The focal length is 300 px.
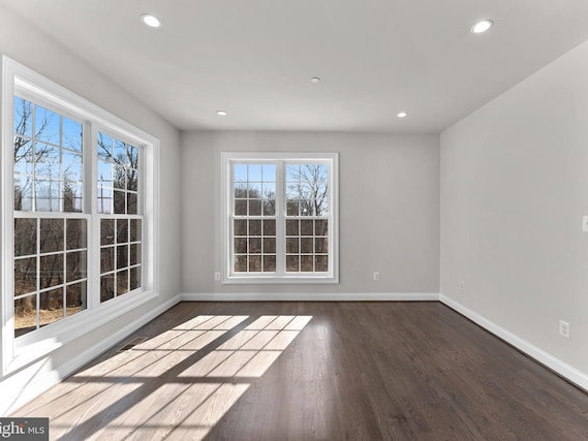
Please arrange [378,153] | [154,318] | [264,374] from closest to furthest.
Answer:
[264,374], [154,318], [378,153]

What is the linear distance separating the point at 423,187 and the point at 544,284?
7.50 ft

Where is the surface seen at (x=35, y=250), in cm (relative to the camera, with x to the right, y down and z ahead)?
(-192, 22, 231)

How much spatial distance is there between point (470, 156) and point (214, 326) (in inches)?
148

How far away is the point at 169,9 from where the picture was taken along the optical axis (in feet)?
6.37

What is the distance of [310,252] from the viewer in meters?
4.69

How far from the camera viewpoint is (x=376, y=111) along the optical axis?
3.61 m

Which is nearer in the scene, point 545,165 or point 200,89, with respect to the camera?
point 545,165

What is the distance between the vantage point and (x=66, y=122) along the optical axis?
262cm

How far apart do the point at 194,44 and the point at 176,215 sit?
8.76 feet

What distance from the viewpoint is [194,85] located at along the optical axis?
3.01 metres

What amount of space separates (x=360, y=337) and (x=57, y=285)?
2.79m

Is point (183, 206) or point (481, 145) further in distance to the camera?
point (183, 206)

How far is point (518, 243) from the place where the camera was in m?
2.82

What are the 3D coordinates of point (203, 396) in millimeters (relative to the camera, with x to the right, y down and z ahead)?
(-643, 1250, 2153)

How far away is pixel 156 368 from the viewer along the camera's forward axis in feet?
8.41

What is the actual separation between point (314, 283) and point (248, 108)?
264 cm

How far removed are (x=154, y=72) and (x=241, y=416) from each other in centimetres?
289

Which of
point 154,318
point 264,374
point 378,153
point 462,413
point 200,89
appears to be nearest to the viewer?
point 462,413

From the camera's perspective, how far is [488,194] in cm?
330

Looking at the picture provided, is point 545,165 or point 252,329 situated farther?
point 252,329

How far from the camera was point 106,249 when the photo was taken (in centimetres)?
312

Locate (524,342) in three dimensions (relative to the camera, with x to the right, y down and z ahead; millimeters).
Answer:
(2188, 1157, 2724)
